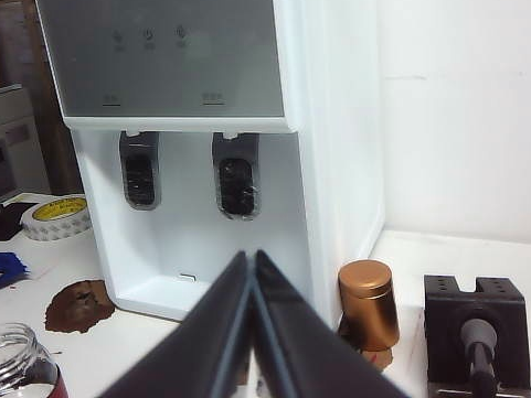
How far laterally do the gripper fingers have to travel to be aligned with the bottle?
About 13.4 cm to the left.
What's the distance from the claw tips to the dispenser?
Something like 29.6 cm.
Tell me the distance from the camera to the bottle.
Its depth is about 29.5 cm.
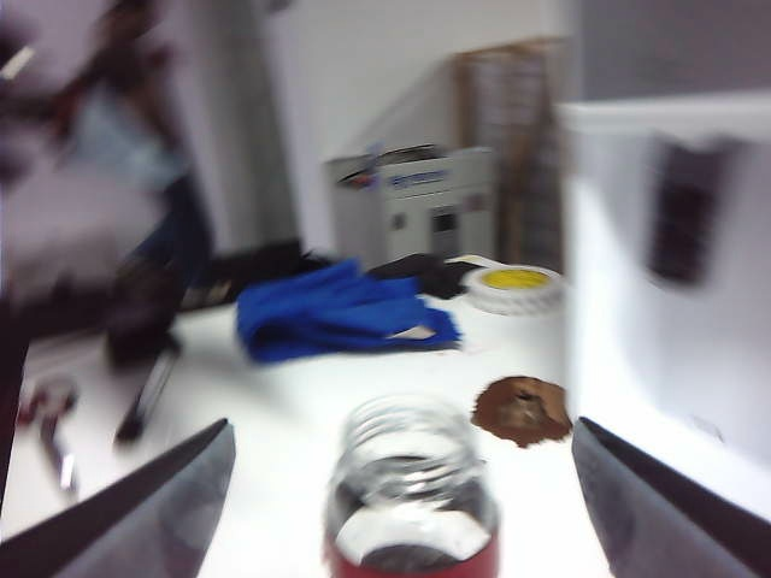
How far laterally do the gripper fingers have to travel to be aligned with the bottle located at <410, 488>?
About 1.3 cm to the right.
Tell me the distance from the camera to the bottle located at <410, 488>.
Its depth is about 17.4 cm.
